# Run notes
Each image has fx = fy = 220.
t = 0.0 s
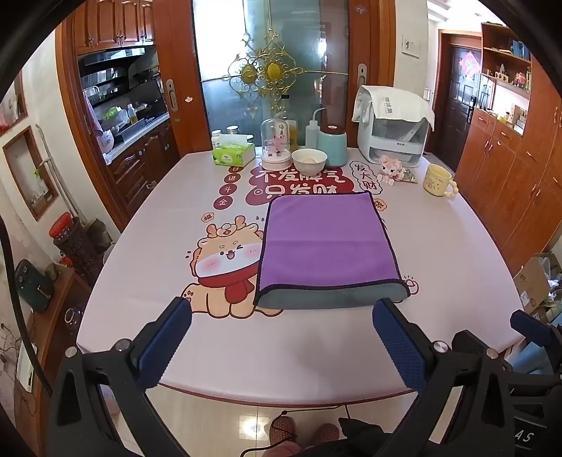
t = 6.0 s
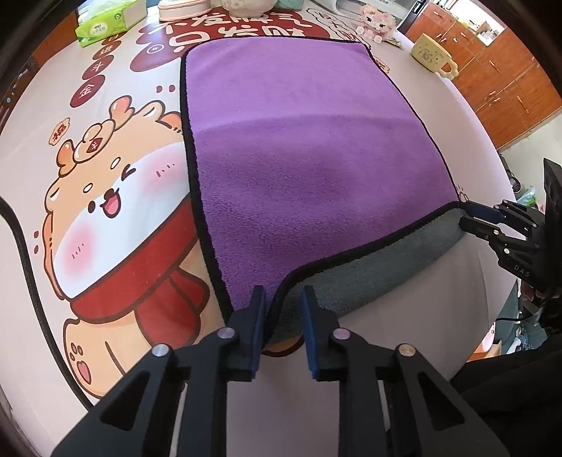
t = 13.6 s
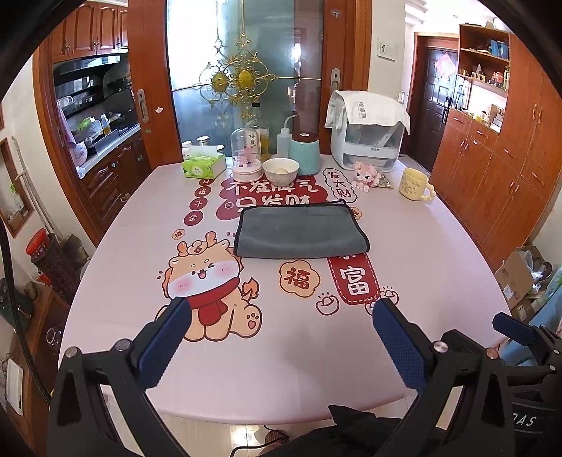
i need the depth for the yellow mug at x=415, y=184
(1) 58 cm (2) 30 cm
(1)

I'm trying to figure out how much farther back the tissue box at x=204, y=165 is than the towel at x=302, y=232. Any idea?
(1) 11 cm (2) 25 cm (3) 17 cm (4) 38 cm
(3)

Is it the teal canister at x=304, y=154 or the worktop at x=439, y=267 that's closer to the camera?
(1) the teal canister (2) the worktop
(2)

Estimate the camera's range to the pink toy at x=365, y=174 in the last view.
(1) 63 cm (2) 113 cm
(1)

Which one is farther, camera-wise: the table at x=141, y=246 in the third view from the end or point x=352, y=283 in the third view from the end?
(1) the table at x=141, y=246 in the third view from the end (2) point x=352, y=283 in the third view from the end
(1)

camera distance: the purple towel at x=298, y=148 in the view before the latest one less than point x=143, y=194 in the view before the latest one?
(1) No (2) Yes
(1)

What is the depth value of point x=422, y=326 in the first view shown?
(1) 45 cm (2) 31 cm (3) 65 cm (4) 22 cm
(2)

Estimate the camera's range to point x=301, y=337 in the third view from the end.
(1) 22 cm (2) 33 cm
(2)

